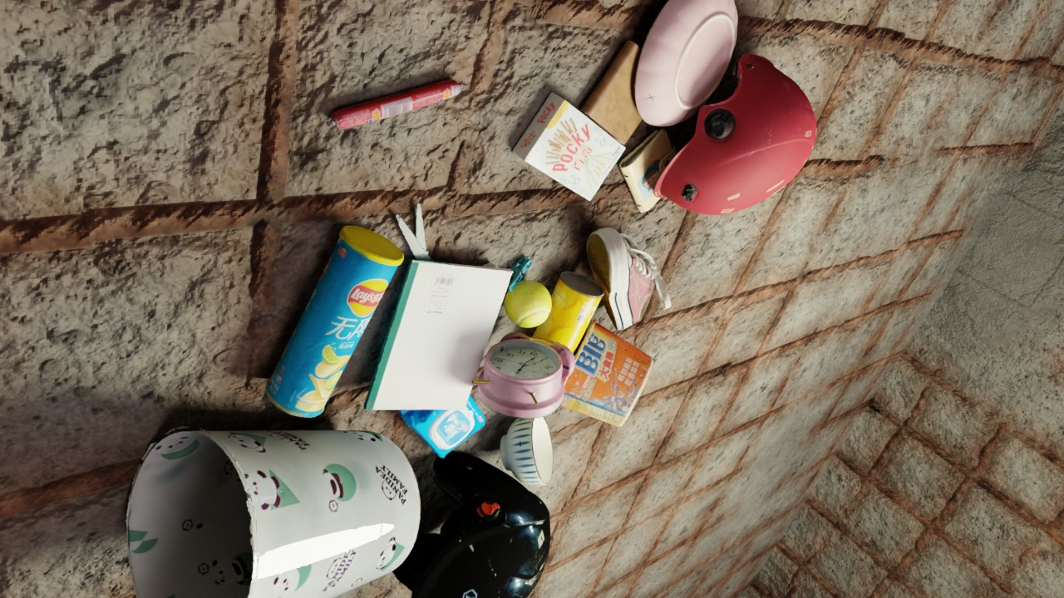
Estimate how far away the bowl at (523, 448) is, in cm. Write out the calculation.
Edges: (529, 418), (529, 488)
Real span ~ 11.4 cm
Apparent span = 488 - 418 = 70 px
Focal length ~ 760 px
Distance from the camera = focal length * real span / apparent span = 760 * 11.4 / 70 = 123.8 cm
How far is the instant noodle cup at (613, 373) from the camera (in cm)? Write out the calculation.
Edges: (622, 338), (590, 417)
Real span ~ 13.3 cm
Apparent span = sqrt((622 - 590)**2 + (417 - 338)**2) = 85 px
Distance from the camera = focal length * real span / apparent span = 760 * 13.3 / 85 = 118.9 cm
